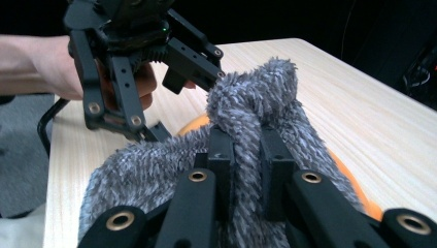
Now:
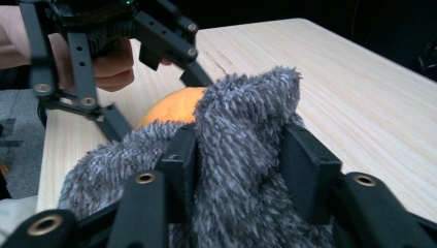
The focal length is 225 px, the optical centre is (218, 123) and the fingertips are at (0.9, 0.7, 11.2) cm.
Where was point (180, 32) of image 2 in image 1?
[206, 57]
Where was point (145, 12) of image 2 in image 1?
[177, 39]
